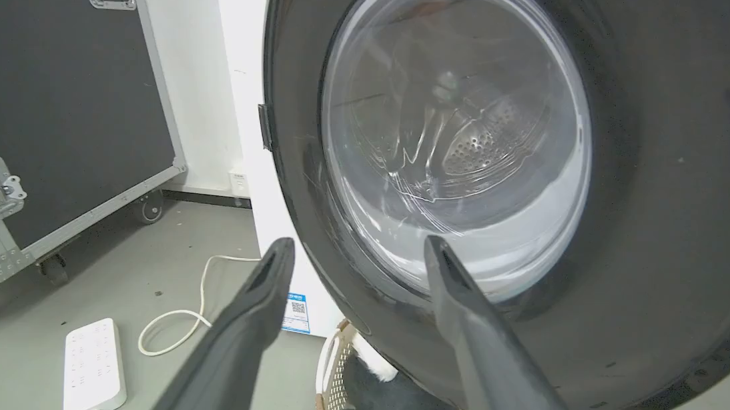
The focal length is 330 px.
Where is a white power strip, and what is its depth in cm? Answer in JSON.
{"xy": [95, 391], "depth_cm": 57.8}
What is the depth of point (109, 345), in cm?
67.0
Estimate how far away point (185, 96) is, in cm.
107.7
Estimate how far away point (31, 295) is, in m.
0.84
